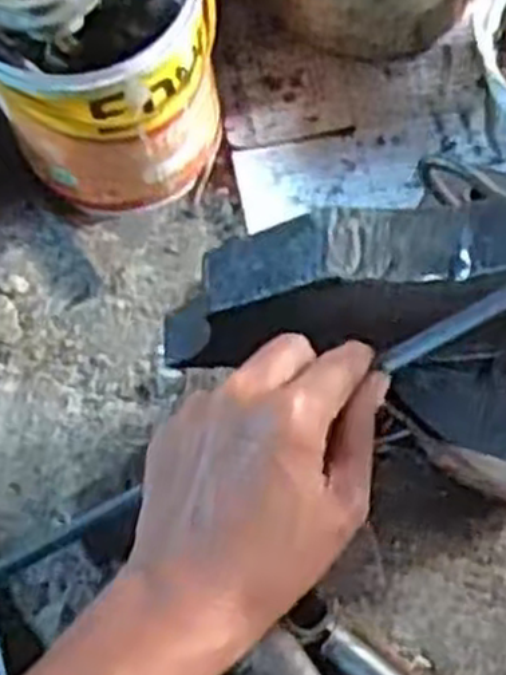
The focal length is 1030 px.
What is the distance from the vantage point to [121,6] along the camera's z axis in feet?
2.437

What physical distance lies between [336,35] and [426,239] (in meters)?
0.467

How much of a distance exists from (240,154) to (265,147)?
0.023 metres

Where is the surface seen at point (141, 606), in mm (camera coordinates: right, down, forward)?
(-39, 93, 358)

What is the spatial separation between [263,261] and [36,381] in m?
0.382

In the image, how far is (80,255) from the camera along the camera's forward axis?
866mm

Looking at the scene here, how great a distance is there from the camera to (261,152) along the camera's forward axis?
35.14 inches

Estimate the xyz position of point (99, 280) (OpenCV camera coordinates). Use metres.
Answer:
(-0.126, -0.047, 0.857)

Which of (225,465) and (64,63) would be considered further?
(64,63)

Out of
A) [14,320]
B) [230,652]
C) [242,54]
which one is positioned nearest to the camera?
[230,652]

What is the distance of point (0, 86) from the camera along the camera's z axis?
0.750 m

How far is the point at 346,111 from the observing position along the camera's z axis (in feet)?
2.940

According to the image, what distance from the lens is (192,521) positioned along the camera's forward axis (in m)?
0.377

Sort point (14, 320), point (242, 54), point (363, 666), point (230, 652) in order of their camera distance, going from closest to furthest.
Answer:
point (230, 652)
point (363, 666)
point (14, 320)
point (242, 54)

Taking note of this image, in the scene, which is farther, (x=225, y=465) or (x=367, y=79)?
(x=367, y=79)

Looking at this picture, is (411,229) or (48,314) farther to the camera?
(48,314)

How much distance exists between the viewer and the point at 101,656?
34.5cm

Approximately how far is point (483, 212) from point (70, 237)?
481 mm

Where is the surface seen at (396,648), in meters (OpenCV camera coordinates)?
(0.104, 0.224, 0.728)

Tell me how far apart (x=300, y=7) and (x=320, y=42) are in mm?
50

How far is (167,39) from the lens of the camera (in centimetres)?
72.9

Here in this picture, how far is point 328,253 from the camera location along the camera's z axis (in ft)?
1.531
